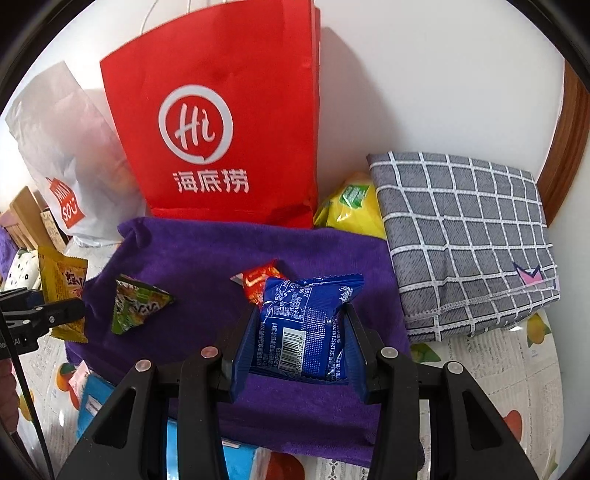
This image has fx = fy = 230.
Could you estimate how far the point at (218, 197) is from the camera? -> It's 23.8 cm away.
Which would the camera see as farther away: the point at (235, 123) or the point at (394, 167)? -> The point at (394, 167) is deeper.
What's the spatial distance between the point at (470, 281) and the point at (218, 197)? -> It's about 29.3 cm.
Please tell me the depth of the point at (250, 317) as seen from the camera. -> 9.9 cm from the camera.
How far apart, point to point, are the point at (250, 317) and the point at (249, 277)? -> I'd say 12.3 cm.
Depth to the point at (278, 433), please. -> It's about 13.3 cm away.
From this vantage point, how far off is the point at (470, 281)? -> It's roughly 19.4 cm from the lens.
